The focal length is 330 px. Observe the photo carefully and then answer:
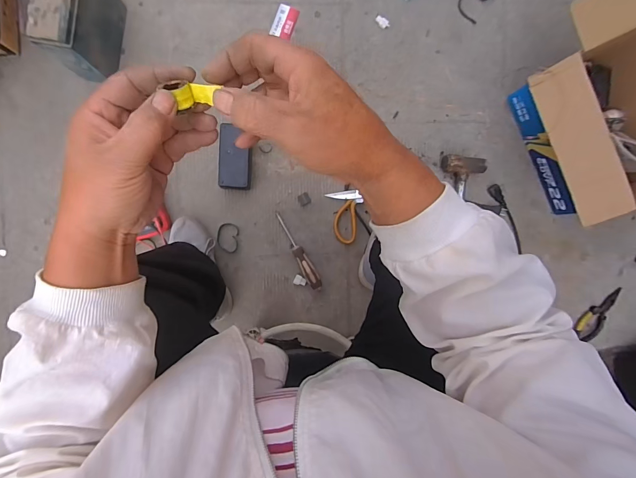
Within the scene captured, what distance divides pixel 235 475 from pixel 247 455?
17mm

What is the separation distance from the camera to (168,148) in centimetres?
26.3

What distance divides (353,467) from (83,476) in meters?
0.167

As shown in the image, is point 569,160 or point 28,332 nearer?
point 28,332

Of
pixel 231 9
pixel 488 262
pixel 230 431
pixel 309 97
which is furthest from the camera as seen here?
pixel 231 9

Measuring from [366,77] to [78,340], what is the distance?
2.663ft

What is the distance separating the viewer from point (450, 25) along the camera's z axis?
81.9 cm

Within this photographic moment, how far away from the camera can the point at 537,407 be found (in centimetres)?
20.9

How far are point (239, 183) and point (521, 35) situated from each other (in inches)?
30.72

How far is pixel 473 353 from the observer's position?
26.1cm

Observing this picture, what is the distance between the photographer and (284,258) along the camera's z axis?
2.598 ft

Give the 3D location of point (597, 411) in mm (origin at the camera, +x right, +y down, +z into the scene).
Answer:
(169, 105, 205)

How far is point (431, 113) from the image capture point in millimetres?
823

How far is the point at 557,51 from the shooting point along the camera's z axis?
31.69 inches

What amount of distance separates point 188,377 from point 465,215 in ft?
0.873

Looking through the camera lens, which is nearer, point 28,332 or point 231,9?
point 28,332

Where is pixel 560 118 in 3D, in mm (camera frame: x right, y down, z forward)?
(455, -226, 637)

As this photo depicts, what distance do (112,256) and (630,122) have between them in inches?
42.28

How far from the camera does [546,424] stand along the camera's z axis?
0.197m

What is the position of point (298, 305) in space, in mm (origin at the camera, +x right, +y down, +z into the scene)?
(-49, 161, 796)

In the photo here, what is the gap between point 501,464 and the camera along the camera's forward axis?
0.186 metres

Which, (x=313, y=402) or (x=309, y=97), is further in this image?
(x=313, y=402)

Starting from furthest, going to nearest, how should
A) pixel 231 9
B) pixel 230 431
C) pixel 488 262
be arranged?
pixel 231 9
pixel 230 431
pixel 488 262
